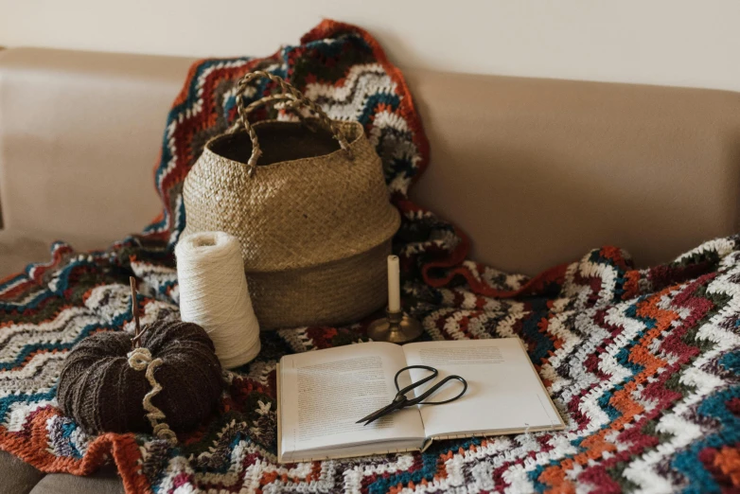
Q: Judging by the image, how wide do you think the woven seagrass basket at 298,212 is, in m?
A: 0.34 metres
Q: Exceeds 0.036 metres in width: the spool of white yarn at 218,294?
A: yes
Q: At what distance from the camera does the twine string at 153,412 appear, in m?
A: 1.21 metres
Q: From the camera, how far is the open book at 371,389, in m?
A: 1.28 metres
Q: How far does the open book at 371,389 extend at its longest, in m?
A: 0.31 metres
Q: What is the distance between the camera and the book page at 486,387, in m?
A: 1.29 metres
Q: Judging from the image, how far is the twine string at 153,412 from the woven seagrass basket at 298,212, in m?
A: 0.31 metres
